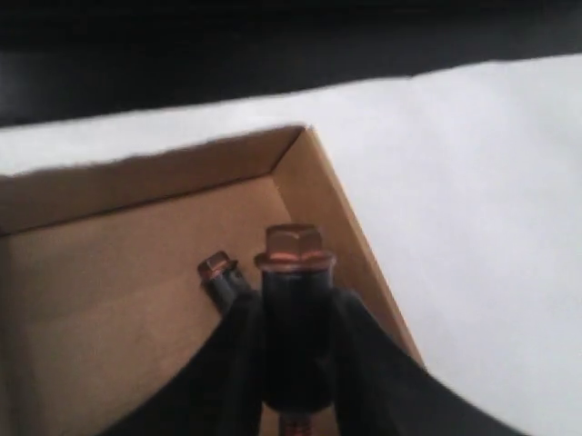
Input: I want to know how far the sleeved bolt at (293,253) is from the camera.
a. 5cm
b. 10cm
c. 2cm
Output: b
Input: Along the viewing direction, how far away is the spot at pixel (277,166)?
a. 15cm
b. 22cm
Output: b
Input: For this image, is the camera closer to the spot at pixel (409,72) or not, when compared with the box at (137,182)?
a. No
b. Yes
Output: a
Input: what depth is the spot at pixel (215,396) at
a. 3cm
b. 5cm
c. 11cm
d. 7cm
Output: d
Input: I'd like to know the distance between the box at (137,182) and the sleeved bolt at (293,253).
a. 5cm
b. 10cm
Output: b
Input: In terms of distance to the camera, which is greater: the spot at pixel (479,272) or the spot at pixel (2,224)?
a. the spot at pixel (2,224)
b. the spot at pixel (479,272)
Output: b
